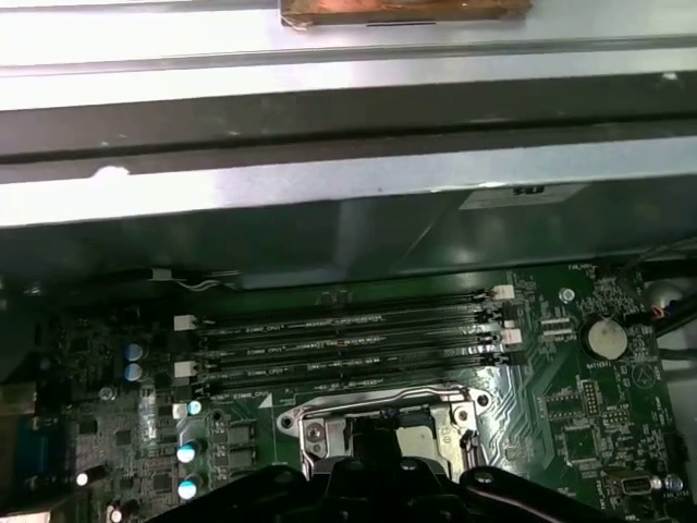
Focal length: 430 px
[INFO] 3D distance between the spot at pixel [88, 324] and the case wall near [327, 185]: 190 millimeters
[INFO] 3D distance between the cpu near [419, 438] and the spot at pixel [661, 403]: 127 millimeters
[INFO] 3D distance between the spot at pixel [664, 363] and the spot at pixel [352, 179]: 252 millimeters
[INFO] 3D distance between the spot at pixel [89, 191] and the spot at pixel [412, 265]: 145 millimeters
